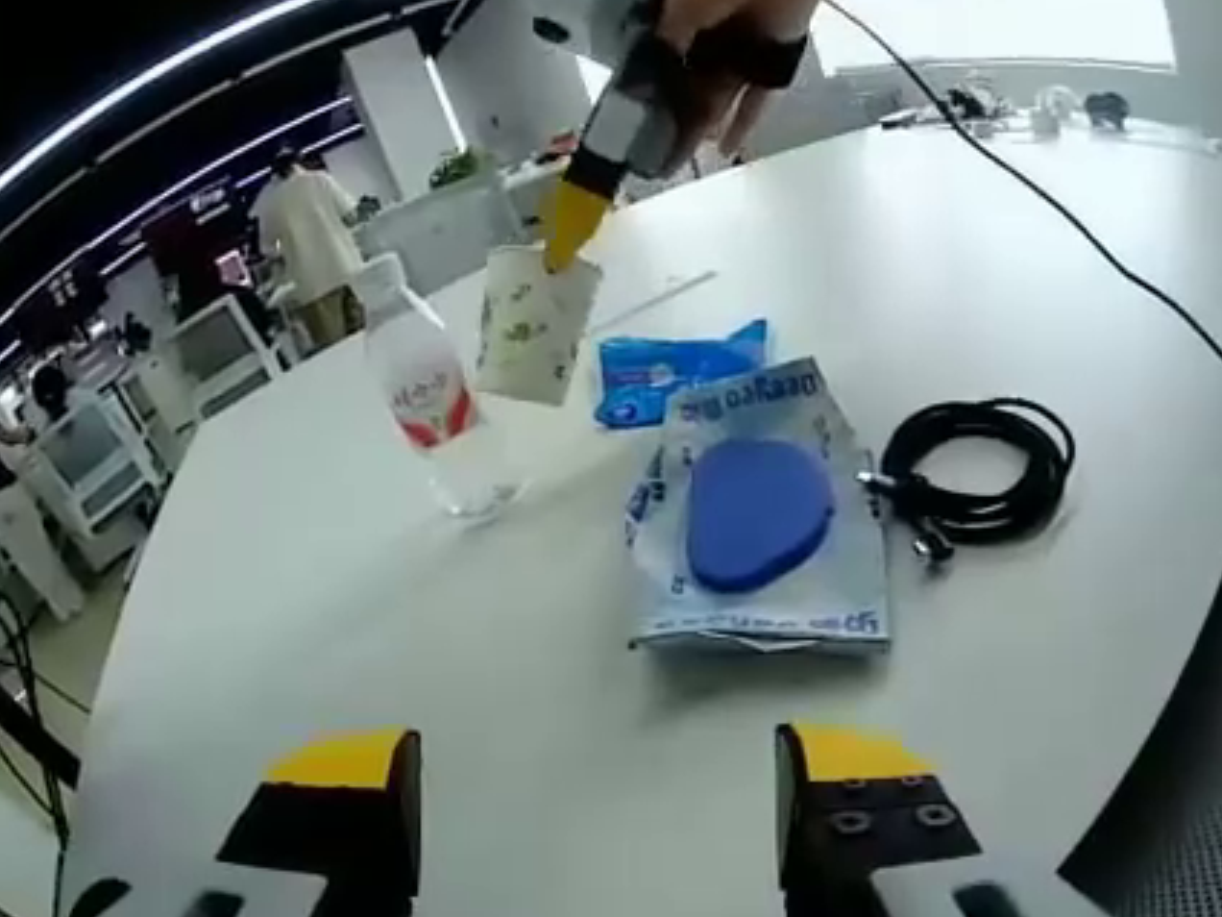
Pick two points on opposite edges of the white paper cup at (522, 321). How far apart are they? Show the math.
Actual size ≈ 5.9 cm
Opposite edges: (483, 313), (587, 334)
Size in pixels = √((587 − 483)² + (334 − 313)²) = 106 px
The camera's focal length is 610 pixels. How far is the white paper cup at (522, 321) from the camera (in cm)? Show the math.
Distance from the camera = focal length × actual size ÷ size in pixels = 610 × 5.9 ÷ 106 = 34.0 cm
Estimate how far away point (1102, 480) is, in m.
0.23
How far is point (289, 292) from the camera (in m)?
2.68
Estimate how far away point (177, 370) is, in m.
2.29
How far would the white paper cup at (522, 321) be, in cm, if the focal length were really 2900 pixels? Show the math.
Distance from the camera = focal length × actual size ÷ size in pixels = 2900 × 5.9 ÷ 106 = 161.4 cm
